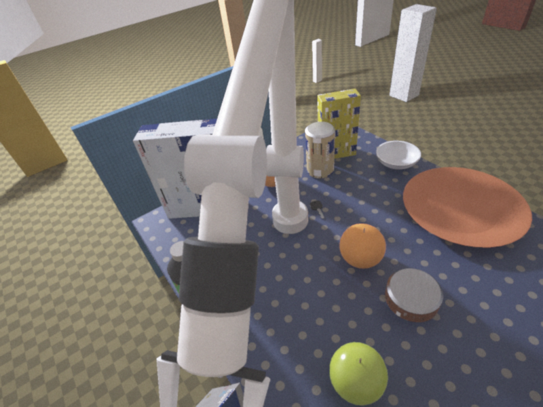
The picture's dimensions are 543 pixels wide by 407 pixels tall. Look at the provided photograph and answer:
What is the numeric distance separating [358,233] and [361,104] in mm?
1867

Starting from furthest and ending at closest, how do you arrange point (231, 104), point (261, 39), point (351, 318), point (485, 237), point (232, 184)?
point (485, 237)
point (351, 318)
point (261, 39)
point (231, 104)
point (232, 184)

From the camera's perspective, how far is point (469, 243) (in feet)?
2.013

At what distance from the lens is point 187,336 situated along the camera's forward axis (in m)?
0.289

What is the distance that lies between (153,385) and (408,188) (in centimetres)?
98.7

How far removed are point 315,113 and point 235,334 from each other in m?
2.096

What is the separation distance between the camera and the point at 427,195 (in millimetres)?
737

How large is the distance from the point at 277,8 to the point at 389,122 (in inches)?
71.67

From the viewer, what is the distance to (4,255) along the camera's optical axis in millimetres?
1589

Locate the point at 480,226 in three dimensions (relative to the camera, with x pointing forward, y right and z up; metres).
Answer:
(0.661, 0.408, -0.046)

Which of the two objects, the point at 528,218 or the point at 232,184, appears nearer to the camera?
the point at 232,184

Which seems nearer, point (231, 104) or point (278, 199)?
point (231, 104)

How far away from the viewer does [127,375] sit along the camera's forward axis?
1.125 metres

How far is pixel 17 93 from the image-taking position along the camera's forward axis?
1807mm

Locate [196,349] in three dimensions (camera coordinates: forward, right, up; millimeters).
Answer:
(284, -63, -122)

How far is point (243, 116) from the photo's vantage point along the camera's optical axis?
32.2 centimetres

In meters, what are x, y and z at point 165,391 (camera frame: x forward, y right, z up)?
(0.318, -0.099, -0.176)

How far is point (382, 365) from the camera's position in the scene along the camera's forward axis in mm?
444

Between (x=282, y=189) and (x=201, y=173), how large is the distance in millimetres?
353

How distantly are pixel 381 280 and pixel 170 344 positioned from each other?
87.7 centimetres

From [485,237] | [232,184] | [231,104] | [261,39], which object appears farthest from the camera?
[485,237]

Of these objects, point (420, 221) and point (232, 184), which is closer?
point (232, 184)

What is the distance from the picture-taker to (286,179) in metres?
0.620
